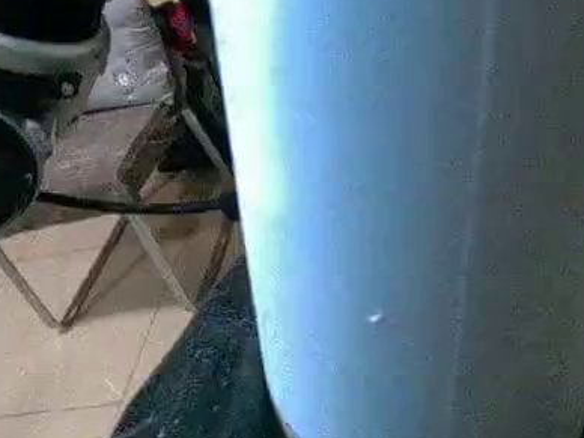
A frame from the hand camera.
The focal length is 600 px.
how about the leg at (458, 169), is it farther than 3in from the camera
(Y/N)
N
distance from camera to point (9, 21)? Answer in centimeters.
31.4cm
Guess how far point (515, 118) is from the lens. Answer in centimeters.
4.4cm
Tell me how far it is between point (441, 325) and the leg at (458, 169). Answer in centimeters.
1.5cm
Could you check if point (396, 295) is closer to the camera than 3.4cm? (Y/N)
N
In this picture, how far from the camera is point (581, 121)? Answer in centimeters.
4.4cm
